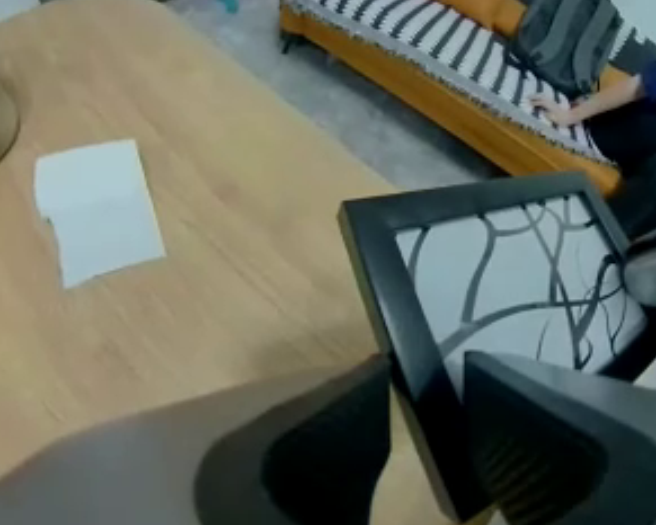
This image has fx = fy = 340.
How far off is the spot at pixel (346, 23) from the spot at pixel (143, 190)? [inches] 32.6
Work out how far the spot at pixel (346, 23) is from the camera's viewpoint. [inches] 32.9
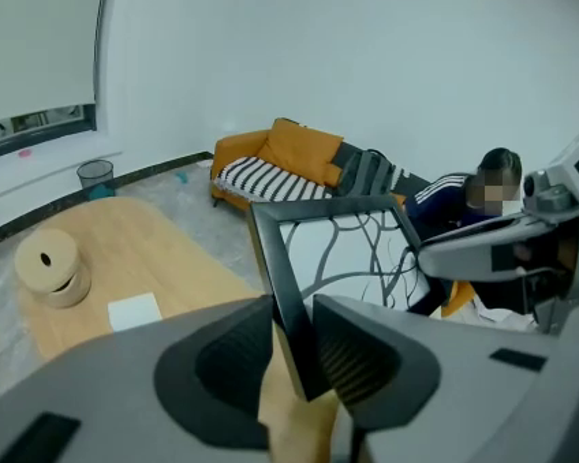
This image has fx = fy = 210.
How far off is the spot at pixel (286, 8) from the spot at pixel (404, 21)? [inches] 33.6
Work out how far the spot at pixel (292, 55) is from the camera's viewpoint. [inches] 45.8
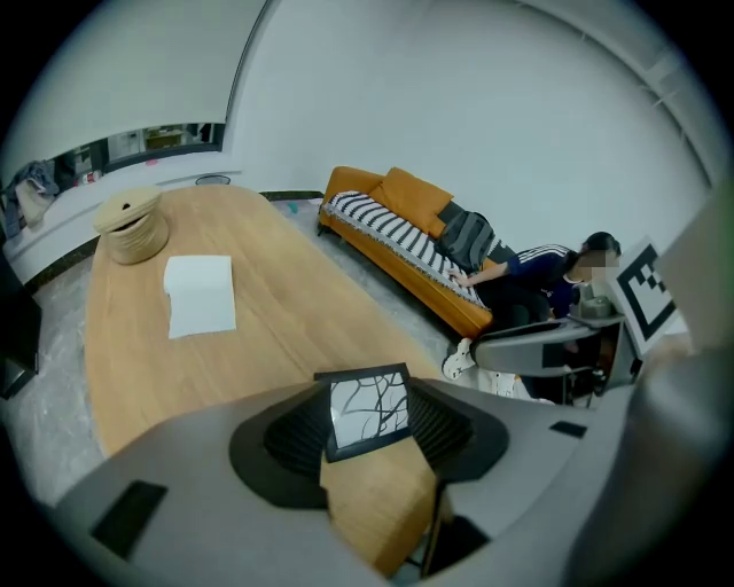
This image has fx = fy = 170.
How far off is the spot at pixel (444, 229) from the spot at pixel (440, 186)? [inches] 16.6
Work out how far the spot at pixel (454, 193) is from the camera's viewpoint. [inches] 43.8
